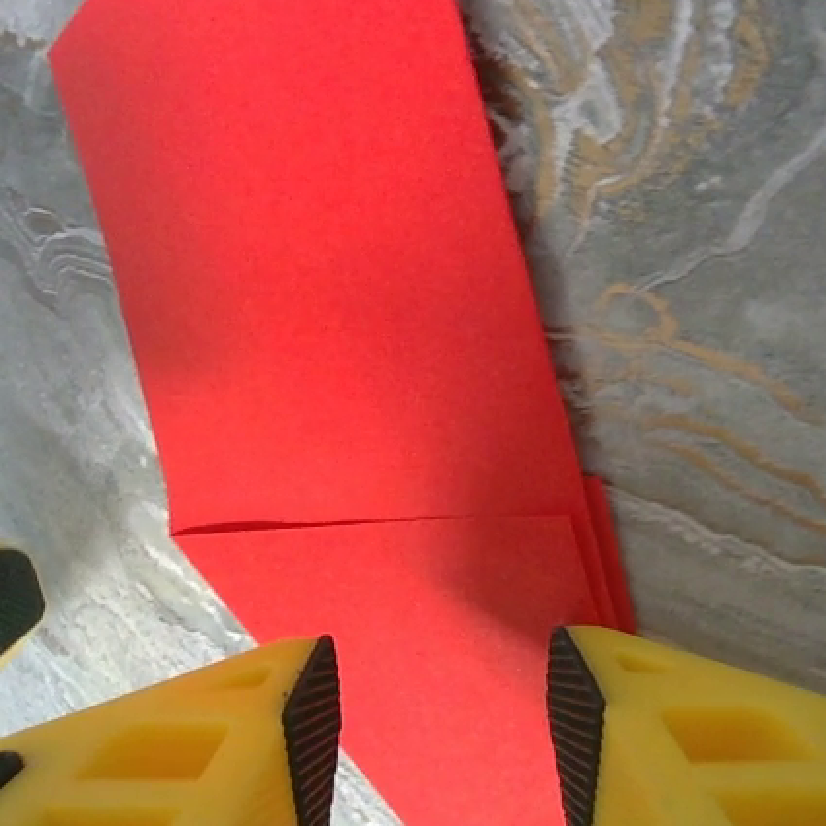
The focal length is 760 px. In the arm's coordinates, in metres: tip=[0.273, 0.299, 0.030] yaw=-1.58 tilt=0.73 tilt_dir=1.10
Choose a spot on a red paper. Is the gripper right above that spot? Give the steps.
Red paper: at (442, 671)
Going straight down, the gripper lands at: (498, 630)
Error right in the image ≈ -0.011 m
Error up in the image ≈ -0.010 m
Image right, in the arm's axes = (cos(yaw), sin(yaw)) = (cos(-1.58), sin(-1.58)) = (-0.009, -1.000)
Image up, in the arm's axes = (-sin(yaw), cos(yaw)) = (1.000, -0.009)
Move = error right × image right + error up × image up = -0.011 × (-0.009, -1.000) + (-0.010) × (1.000, -0.009) = (-0.010, 0.011) m
Target = tip + move = (0.273, 0.299) + (-0.010, 0.011) = (0.263, 0.310) m
Distance to move = √((-0.010)² + 0.011²) = 0.015 m
Lined up (within 0.02 m)? 0.015 < 0.02, so yes
